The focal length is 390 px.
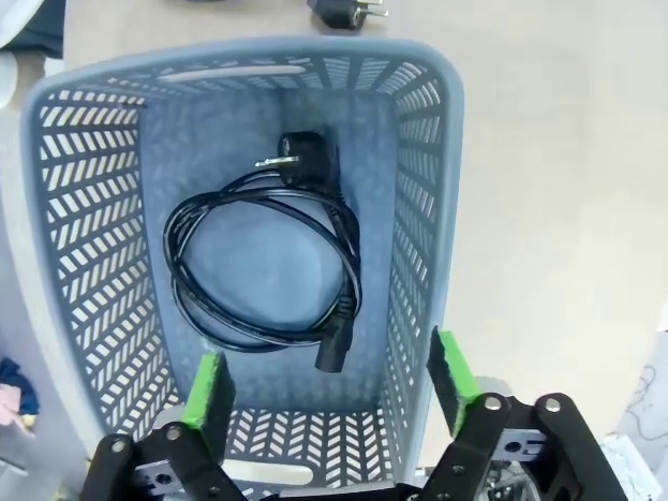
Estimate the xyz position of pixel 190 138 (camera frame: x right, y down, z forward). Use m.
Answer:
(-0.110, -0.086, 0.277)

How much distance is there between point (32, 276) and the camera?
4.409 feet

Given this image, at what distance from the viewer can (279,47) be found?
5.65 inches

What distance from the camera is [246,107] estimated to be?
26.8 centimetres

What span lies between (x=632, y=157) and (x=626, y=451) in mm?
1975

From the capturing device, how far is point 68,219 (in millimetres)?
199

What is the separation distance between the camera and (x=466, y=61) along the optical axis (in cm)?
25.3

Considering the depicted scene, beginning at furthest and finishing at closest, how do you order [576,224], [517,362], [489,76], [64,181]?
[517,362] → [576,224] → [489,76] → [64,181]

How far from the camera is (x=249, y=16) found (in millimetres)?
247

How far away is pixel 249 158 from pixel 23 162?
0.535 feet

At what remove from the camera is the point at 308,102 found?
267 mm

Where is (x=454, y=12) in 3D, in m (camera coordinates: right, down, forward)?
(0.088, -0.176, 0.240)

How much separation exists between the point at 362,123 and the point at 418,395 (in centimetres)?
18.7

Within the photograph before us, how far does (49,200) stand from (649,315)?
53.1cm

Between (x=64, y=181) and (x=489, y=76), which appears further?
(x=489, y=76)

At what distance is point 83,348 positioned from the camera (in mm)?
212

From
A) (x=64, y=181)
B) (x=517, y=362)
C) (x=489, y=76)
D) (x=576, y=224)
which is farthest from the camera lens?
(x=517, y=362)

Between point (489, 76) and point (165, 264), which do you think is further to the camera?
point (165, 264)

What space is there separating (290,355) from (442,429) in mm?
180

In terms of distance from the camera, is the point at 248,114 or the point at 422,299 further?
the point at 248,114

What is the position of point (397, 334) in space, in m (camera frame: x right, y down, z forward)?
(0.045, 0.059, 0.270)

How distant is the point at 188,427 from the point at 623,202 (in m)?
0.365

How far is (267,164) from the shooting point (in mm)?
284
